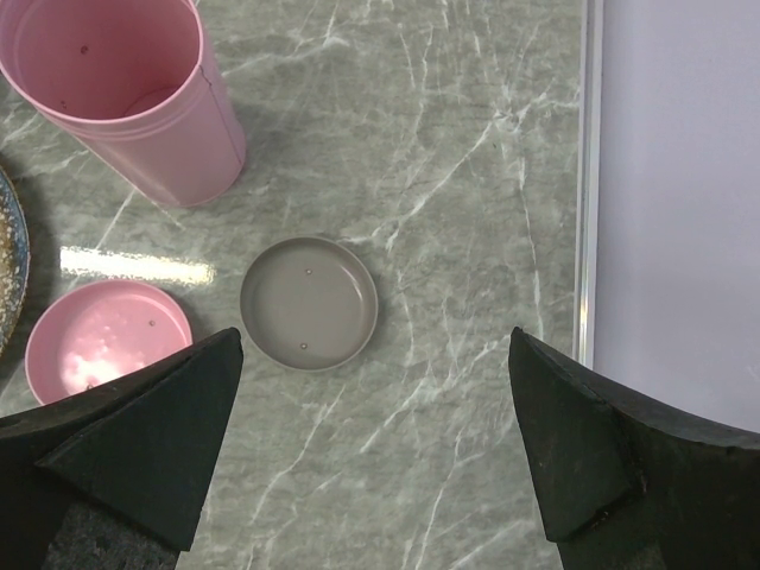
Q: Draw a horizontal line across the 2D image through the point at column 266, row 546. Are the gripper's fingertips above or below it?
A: In the 2D image, the gripper's fingertips are above the point at column 266, row 546.
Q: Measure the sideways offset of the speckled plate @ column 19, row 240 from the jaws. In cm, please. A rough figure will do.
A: Looks like 28 cm to the left.
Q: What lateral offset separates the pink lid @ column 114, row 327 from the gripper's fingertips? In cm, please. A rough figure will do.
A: 21 cm to the left, roughly.
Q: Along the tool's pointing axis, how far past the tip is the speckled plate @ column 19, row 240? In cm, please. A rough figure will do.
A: Around 17 cm to go.
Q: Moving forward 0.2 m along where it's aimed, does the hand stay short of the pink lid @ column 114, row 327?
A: no
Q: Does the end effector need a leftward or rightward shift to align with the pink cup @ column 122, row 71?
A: Should be left.
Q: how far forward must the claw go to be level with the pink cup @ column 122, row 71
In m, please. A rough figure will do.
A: 0.26 m forward.
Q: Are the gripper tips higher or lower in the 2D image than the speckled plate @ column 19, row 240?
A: In the 2D image, the gripper tips appear lower than the speckled plate @ column 19, row 240.
